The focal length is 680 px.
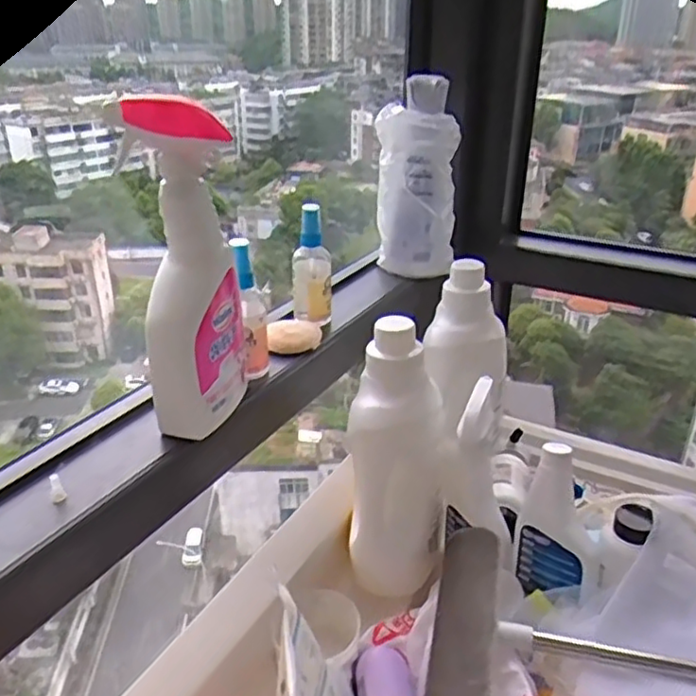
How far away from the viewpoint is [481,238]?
3.520 ft

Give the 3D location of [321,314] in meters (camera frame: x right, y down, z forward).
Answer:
(-0.029, -0.038, 0.764)

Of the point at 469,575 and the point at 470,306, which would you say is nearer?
the point at 469,575

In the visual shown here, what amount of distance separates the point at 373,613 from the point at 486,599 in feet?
0.517

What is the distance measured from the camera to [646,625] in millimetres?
622

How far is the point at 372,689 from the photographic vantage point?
582mm

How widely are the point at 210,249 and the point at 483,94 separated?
1.914 ft

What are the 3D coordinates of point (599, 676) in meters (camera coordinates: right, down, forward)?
(0.213, 0.278, 0.572)

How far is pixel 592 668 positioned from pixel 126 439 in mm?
440

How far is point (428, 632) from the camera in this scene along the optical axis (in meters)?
0.621

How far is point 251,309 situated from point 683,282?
62.8 centimetres

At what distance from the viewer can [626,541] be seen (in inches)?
25.37

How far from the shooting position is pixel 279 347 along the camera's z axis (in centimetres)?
69.5

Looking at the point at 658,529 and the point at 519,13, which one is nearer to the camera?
the point at 658,529

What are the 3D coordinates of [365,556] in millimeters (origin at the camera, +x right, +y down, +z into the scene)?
(18, 214, 694)

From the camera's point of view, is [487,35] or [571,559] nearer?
[571,559]

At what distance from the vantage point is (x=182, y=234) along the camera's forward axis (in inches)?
20.46

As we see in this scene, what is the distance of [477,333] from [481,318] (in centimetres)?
2.4

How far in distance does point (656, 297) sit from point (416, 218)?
37.9 centimetres

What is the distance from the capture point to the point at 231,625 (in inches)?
24.21

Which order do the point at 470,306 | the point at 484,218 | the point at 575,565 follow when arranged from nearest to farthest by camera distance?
the point at 575,565, the point at 470,306, the point at 484,218

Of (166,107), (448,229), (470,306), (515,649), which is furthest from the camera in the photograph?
(448,229)

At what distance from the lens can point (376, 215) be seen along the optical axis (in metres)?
0.899
